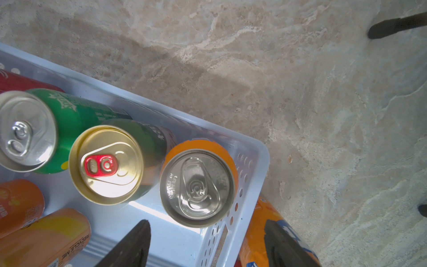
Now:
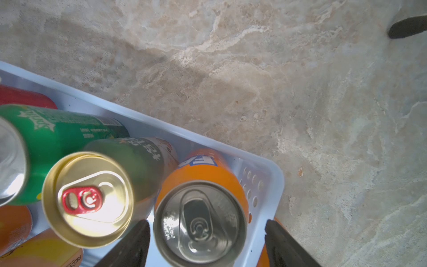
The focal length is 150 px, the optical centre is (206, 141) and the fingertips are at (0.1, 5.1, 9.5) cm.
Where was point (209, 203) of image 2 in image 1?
[204, 168]
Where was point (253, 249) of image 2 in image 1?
[243, 218]
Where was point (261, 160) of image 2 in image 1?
[250, 140]
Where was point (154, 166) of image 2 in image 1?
[159, 145]
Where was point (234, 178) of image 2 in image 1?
[227, 152]
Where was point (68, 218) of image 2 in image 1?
[88, 181]
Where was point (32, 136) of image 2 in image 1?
[59, 114]
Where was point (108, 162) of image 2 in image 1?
[122, 134]
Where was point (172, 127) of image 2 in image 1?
[174, 111]
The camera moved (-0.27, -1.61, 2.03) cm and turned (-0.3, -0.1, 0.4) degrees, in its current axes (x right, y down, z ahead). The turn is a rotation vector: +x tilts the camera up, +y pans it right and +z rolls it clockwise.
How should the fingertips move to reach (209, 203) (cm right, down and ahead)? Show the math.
Same point in image 1: (204, 168)
Lens distortion: small
With the camera's turn undone = (204, 168) rotated by (0.3, 0.1, -0.4) degrees = (204, 167)
Shift in y = 167 - 203 = -36 px
Pixels from centre = 167 - 141 = 26 px
Depth = (focal length · move down - pixels from centre · move ahead) / shift = (150 · (-1.61) - 26 · 2.03) / (-36) = (-241.5 - 52.78) / (-36) = -294.28 / (-36) = 8.2 cm
Right of the camera ≈ 0.1 cm
Down from the camera ≈ 3.2 cm
Offset = (right, down, depth) - fingertips = (0.1, 3.2, 8.2) - (0.1, 5.1, 9.5) = (0.0, -1.9, -1.3) cm
Is that point where the fingertips would close? no
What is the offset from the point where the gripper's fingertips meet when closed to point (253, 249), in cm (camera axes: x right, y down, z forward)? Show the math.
Same point in image 1: (243, 218)
Lens distortion: small
With the camera's turn undone = (243, 218) rotated by (0.3, 0.1, -0.4) degrees = (244, 217)
Shift in y = 217 - 249 = -32 px
Pixels from centre = 217 - 141 = 76 px
Depth = (focal length · move down - pixels from centre · move ahead) / shift = (150 · (-1.61) - 76 · 2.03) / (-32) = (-241.5 - 154.28) / (-32) = -395.78 / (-32) = 12.4 cm
Right of the camera ≈ 3.9 cm
Down from the camera ≈ 8.3 cm
Offset = (right, down, depth) - fingertips = (3.9, 8.3, 12.4) - (0.1, 5.1, 9.5) = (3.8, 3.2, 2.9) cm
Is that point where the fingertips would close? no
